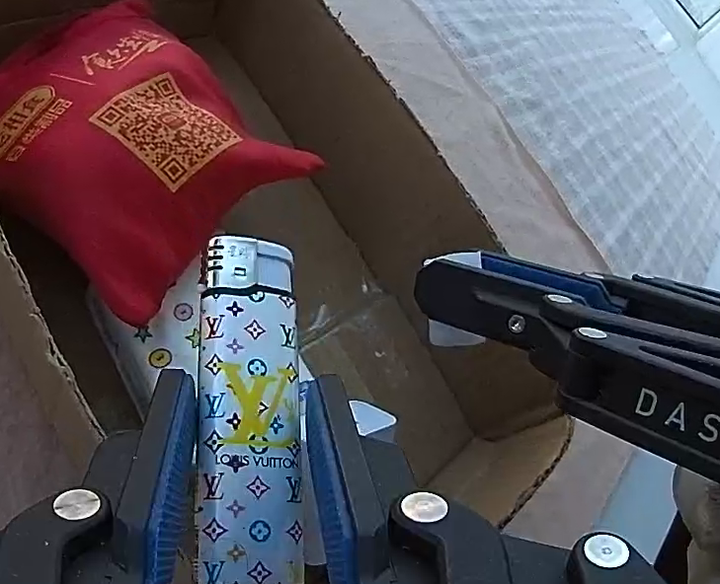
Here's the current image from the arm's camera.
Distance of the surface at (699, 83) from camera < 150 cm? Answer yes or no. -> yes
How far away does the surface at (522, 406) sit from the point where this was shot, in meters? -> 0.258 m
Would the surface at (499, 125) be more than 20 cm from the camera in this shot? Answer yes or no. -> yes
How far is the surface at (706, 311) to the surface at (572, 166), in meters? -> 0.329 m
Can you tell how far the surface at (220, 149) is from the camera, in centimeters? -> 18.0 cm
